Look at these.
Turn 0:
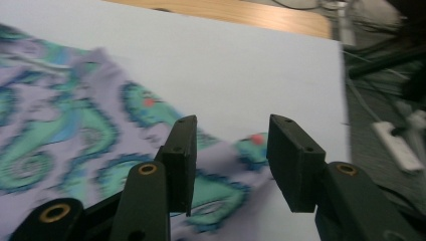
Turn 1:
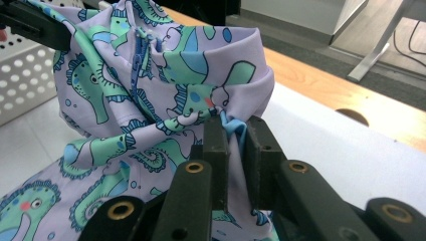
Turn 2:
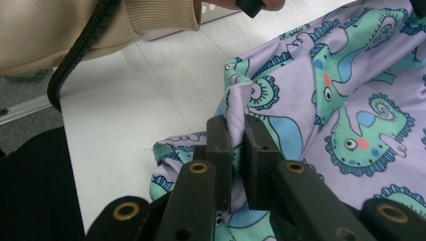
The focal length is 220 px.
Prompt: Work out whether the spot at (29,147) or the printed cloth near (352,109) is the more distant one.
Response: The spot at (29,147).

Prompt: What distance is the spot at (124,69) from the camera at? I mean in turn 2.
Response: 0.269 m.

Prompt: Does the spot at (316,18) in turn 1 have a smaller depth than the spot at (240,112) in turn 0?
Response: No.

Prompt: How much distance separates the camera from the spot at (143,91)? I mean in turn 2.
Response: 0.247 m.

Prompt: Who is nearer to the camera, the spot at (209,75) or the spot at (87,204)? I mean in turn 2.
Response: The spot at (87,204).

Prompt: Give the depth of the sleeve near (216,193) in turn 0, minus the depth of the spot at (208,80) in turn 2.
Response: -0.100 m.

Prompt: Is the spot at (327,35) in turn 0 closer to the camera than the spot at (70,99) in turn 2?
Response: No.

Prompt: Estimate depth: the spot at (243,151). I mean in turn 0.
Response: 0.175 m.

